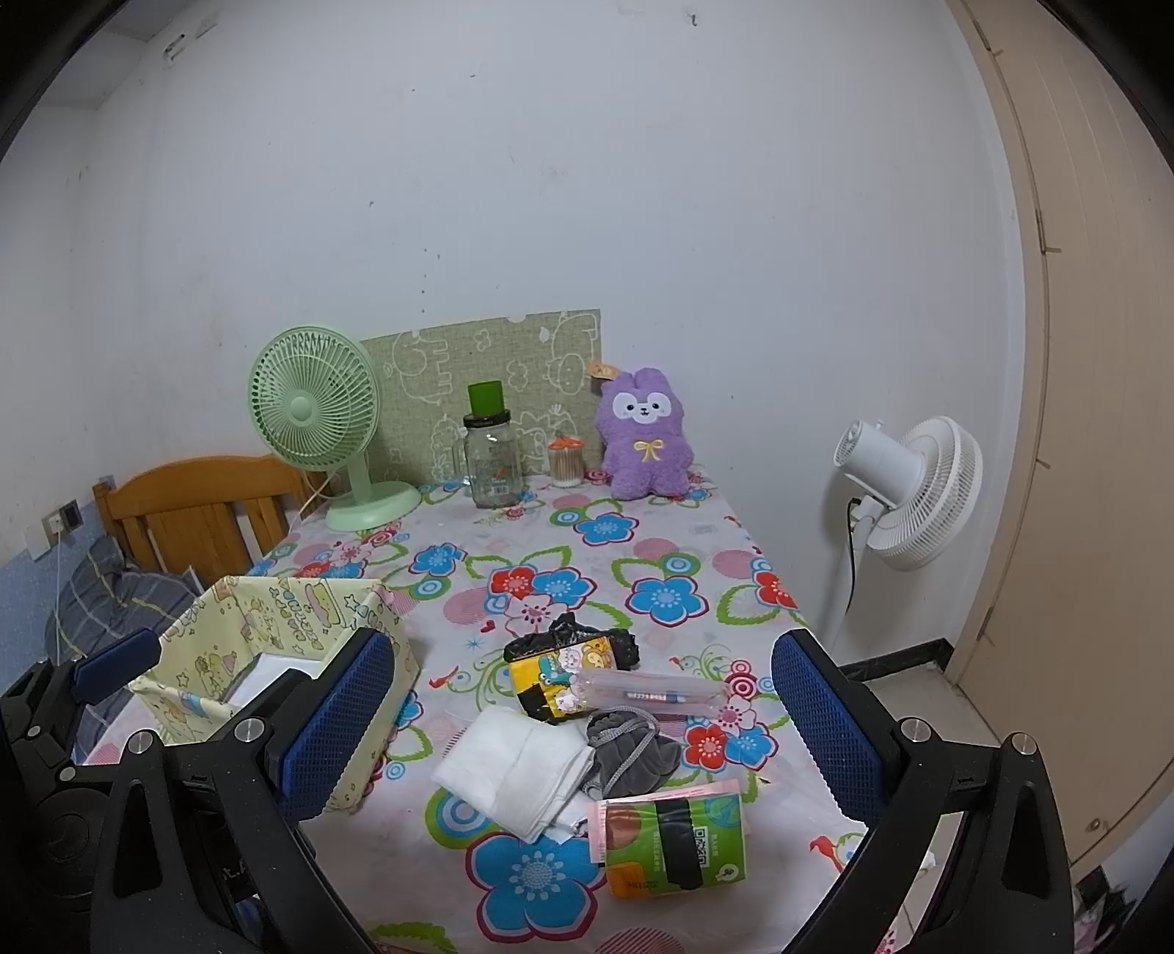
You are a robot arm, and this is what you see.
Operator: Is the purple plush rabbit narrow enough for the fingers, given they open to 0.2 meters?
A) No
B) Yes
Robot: B) Yes
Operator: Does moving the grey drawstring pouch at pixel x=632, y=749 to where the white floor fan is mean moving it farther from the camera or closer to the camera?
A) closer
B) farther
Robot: B) farther
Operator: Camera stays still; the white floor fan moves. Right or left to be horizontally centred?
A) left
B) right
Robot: A) left
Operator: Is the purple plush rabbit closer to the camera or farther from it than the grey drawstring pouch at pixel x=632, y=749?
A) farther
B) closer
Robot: A) farther
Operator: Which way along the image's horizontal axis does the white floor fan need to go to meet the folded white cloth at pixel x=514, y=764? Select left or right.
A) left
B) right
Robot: A) left
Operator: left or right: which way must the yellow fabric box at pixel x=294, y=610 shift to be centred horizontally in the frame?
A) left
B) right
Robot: B) right
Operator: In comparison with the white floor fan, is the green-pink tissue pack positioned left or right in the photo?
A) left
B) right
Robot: A) left
